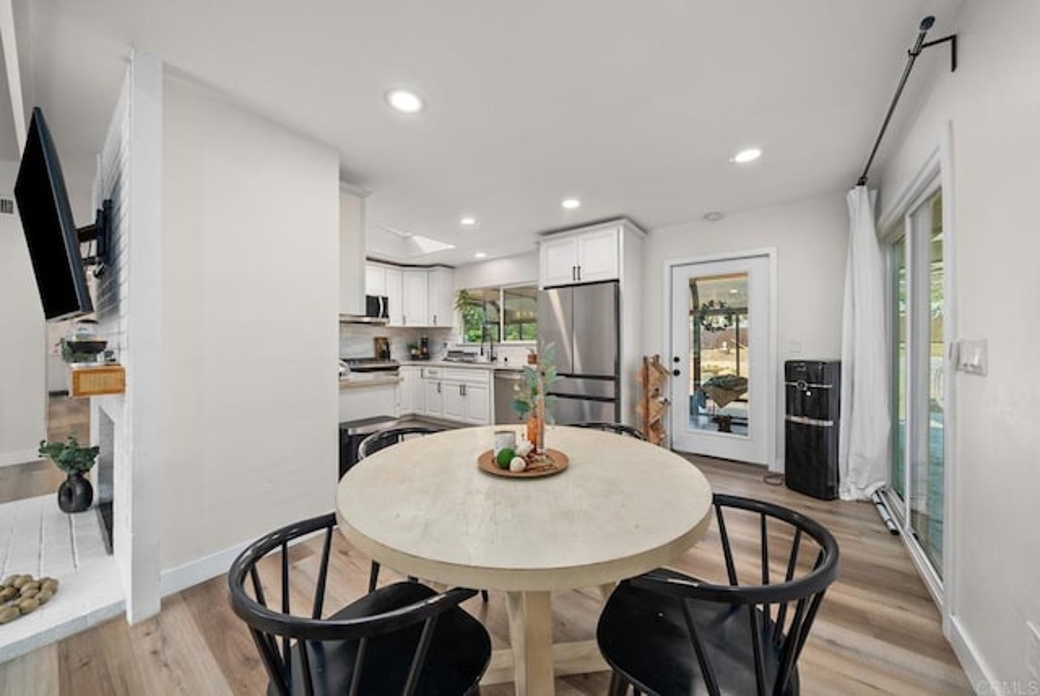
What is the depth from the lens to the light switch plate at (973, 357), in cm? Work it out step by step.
Edge pixels: (971, 339), (972, 374)
Actual span across the line of sight ≈ 12.5 cm
Apparent span = √((972 - 971)² + (374 - 339)²) = 35 px
Focal length ≈ 410 px
Depth = focal length × actual span / apparent span = 410 × 12.5 / 35 = 146.4 cm
